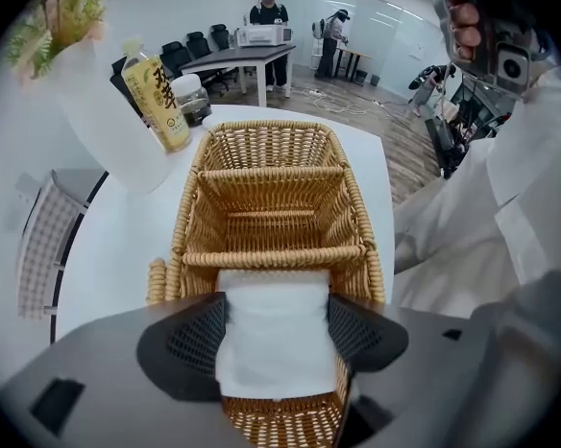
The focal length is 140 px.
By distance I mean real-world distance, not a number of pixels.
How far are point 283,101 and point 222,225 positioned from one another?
243.1 cm

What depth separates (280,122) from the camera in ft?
0.421

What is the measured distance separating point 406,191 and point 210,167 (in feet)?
6.049

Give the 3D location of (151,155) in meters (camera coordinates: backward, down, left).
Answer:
(-0.167, -0.107, 0.199)

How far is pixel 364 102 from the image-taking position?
80.12 inches

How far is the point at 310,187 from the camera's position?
12.9 cm

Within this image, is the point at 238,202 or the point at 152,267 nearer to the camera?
the point at 152,267

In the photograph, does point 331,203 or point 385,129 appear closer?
point 331,203

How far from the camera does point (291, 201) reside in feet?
0.507

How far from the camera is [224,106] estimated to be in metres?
0.298

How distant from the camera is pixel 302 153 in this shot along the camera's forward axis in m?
0.158

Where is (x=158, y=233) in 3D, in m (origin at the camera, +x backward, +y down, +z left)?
(-0.170, 0.013, 0.175)

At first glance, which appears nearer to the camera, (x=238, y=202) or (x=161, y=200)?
(x=238, y=202)

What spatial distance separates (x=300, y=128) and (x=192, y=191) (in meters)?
0.118

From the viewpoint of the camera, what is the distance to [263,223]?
0.176m

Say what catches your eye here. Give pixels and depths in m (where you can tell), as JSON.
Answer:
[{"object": "basket", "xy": [271, 129], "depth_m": 0.131}, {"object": "bench", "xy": [116, 244]}]

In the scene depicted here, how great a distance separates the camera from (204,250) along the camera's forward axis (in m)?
0.109

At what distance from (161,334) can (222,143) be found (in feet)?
0.519
